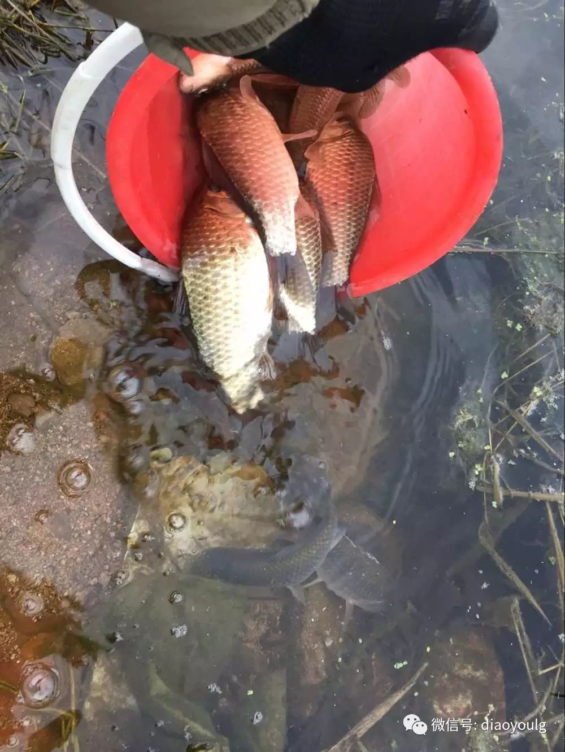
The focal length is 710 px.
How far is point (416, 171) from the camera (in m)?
0.53
